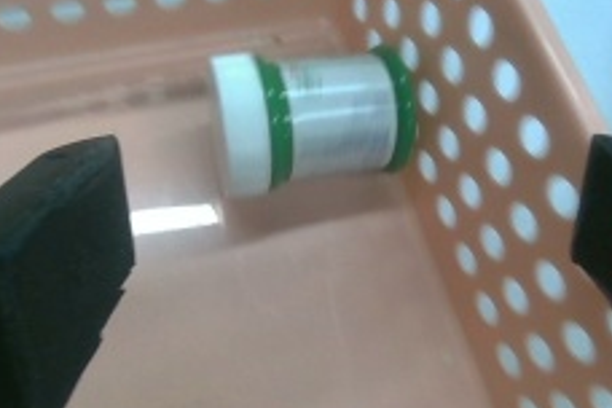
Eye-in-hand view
Q: For the quickest grab of the pink perforated basket at (505, 218), should the gripper parked at the right or left edge of the picture be used?
A: Right
Q: Suppose the picture is shown in a mirror. Does the pink perforated basket at (505, 218) then appear on the left?
A: Yes
